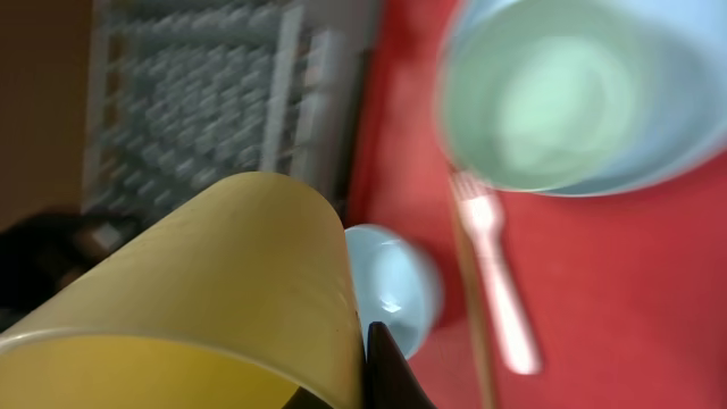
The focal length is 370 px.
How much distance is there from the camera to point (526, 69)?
266 mm

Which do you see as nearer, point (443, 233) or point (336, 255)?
point (336, 255)

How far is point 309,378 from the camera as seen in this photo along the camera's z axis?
0.056 meters

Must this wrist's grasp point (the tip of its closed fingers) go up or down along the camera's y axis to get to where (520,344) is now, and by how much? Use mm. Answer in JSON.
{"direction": "down", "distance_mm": 69}

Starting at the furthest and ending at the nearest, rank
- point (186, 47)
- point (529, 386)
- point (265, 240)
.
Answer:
point (186, 47), point (529, 386), point (265, 240)

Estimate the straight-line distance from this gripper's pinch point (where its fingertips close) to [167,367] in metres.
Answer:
0.053

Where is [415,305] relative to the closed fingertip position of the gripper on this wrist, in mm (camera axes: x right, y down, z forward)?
(50, 57, 237)

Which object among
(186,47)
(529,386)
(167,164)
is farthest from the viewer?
(167,164)

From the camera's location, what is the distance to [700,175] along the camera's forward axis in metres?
0.213

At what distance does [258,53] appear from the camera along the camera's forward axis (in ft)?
1.454

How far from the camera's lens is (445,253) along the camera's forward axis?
31.4cm

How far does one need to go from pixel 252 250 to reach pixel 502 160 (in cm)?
24.0

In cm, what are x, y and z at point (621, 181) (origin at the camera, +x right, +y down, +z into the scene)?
(16.0, -1.4, 22.3)

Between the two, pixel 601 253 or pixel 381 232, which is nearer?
pixel 601 253

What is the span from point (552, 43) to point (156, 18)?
1.893 feet

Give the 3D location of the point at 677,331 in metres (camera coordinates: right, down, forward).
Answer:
(0.192, 0.077, 0.220)

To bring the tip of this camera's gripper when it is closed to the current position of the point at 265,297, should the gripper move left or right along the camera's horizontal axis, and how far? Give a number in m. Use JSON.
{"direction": "left", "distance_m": 0.017}

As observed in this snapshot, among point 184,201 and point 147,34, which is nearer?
point 184,201

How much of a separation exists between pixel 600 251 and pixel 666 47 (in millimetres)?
130

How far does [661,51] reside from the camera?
8.59 inches

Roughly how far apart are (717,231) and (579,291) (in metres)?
0.081

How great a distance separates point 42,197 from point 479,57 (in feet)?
2.313

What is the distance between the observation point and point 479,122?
287 millimetres

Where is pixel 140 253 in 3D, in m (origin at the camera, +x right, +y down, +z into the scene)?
(-0.043, 0.010, 0.071)

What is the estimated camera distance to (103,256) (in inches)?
10.19

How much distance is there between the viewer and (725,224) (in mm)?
207

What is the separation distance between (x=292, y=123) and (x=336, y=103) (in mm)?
49
